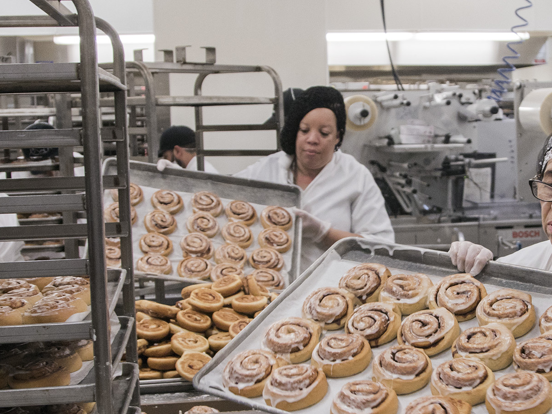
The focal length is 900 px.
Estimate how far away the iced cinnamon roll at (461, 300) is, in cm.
182.1
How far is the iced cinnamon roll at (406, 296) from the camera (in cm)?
192.0
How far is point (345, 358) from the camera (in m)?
1.77
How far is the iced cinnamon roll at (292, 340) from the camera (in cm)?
182.4
